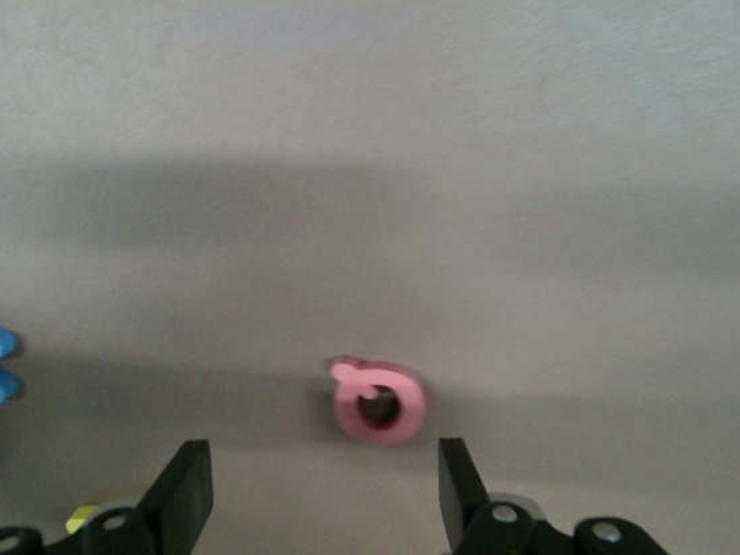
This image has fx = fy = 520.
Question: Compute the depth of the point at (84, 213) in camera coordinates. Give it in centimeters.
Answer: 18.5 centimeters

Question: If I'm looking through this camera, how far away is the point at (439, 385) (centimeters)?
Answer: 19.4 centimeters

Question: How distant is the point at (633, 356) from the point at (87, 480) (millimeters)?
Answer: 225 millimeters

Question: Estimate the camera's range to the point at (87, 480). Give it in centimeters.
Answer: 21.9 centimeters

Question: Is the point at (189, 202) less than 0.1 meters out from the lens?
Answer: no

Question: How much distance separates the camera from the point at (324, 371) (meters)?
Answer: 0.196 meters

